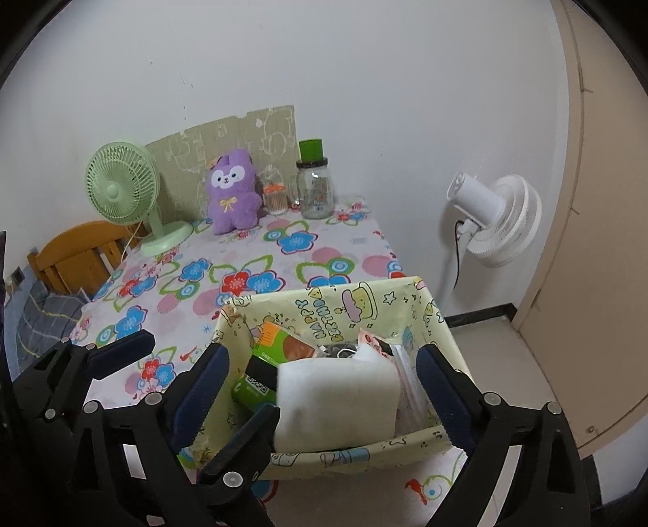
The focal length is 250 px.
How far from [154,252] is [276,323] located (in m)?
0.514

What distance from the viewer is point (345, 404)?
146mm

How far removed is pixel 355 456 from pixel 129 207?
0.620 metres

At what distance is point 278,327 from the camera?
0.635 feet

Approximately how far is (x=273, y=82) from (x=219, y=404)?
68.0 centimetres

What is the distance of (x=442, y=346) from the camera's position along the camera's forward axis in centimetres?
17.6

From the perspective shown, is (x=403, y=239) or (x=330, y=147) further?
(x=403, y=239)

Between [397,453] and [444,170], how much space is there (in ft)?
2.516

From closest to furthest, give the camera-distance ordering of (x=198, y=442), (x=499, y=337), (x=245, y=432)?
(x=245, y=432) → (x=198, y=442) → (x=499, y=337)

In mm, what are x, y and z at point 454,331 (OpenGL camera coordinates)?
(682, -277, -1141)

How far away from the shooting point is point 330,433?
0.138 meters

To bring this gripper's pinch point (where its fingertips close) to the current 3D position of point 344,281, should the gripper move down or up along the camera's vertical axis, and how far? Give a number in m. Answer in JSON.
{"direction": "up", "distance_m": 0.030}

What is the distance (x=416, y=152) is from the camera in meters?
0.620

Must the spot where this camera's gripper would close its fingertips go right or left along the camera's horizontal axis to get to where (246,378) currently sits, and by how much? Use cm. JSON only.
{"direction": "left", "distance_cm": 6.1}

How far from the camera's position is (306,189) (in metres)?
0.541

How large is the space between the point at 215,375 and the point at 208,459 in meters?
0.079

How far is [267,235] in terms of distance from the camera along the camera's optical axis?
0.543 m

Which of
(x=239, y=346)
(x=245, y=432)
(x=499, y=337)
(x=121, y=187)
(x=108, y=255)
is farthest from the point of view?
(x=499, y=337)

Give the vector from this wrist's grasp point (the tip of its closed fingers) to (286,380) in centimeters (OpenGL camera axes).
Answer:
(-2.4, -2.9, -1.9)

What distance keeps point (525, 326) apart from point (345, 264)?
1.198 meters

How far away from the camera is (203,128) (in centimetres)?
53.7

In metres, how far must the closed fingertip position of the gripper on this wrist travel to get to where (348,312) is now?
0.117

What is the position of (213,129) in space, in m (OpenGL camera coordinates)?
(-0.294, 0.401, -0.545)

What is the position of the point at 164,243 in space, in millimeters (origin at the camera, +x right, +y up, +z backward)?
(-414, 92, -560)

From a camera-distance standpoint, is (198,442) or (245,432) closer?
(245,432)

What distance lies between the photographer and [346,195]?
2.278ft

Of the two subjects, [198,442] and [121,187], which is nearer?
[198,442]
